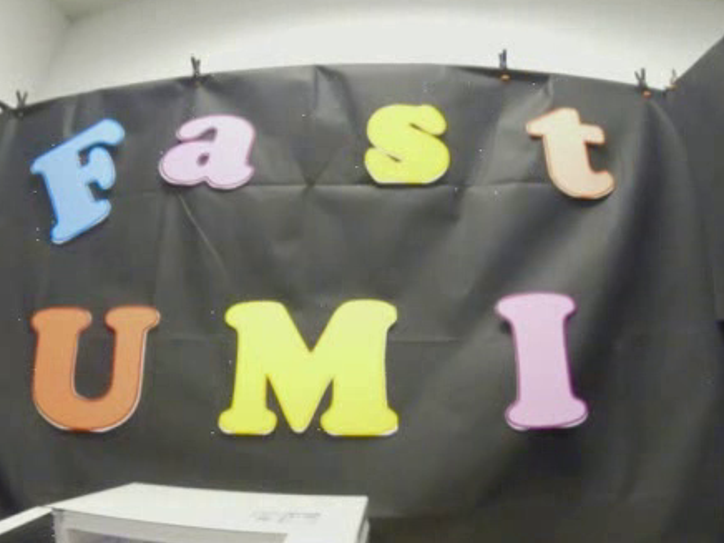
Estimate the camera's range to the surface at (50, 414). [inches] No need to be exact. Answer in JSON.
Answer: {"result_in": 38}
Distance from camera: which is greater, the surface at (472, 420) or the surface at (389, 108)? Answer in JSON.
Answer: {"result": "surface at (389, 108)"}
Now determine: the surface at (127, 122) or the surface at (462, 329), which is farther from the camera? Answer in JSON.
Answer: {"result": "surface at (127, 122)"}
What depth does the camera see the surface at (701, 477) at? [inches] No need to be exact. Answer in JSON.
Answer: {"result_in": 35}
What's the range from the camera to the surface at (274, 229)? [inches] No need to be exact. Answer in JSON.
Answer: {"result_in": 46}
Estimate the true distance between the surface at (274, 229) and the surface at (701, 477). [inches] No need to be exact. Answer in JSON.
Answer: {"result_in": 44}
